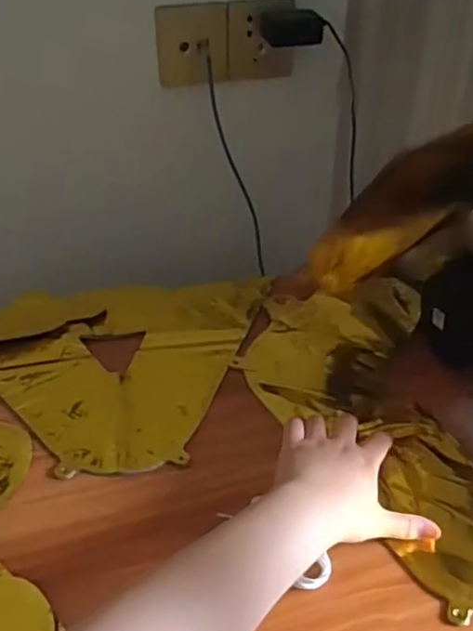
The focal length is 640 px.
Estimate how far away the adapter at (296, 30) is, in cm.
78.0
